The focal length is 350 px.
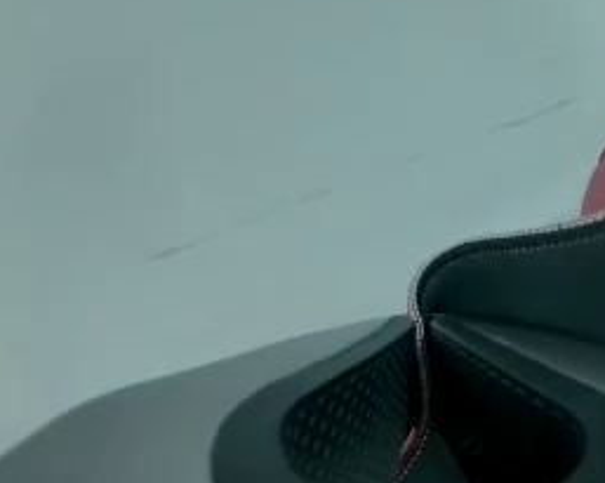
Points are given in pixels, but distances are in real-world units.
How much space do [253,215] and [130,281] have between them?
0.23 m

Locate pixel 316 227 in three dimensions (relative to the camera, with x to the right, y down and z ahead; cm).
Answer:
(2.3, -2.3, 61.0)

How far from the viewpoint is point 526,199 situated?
0.65 m

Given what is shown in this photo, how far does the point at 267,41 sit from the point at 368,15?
0.19 m

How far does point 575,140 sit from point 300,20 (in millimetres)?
681

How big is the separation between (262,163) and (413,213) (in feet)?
0.92

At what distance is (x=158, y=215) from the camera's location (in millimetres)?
577

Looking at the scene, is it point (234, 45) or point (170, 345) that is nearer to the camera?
point (234, 45)

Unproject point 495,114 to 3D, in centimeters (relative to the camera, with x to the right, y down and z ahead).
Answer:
(38.2, -24.8, 60.5)

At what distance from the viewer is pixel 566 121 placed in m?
0.63

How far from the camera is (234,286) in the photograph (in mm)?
614

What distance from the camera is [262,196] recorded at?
0.59 m

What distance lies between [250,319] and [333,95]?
1.315 ft

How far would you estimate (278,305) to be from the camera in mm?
629

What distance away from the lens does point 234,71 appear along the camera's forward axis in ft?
1.77

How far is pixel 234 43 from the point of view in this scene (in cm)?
52.8

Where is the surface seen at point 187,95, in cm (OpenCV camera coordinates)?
(-19.1, -21.9, 54.1)

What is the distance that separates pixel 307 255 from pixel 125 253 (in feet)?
0.95

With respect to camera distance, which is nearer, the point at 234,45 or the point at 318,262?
the point at 234,45

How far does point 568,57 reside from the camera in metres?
0.59
